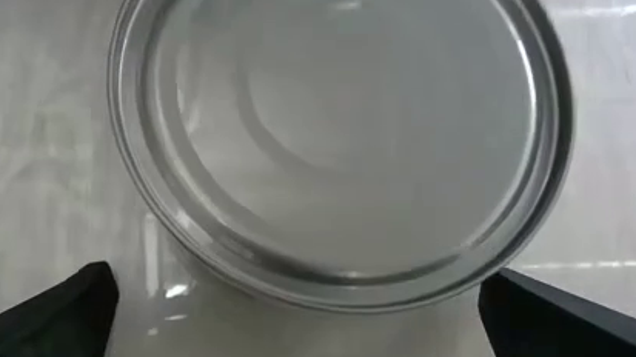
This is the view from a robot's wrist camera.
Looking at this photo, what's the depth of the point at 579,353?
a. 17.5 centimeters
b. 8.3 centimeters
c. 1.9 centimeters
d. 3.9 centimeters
b
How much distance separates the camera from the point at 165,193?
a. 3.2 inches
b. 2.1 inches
a
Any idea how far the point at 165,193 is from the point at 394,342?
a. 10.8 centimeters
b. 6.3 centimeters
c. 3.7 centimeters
b
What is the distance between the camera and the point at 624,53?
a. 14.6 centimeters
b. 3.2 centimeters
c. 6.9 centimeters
a
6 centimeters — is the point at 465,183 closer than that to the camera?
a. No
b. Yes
a
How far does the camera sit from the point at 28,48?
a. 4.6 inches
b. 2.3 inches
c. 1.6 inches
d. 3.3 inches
a
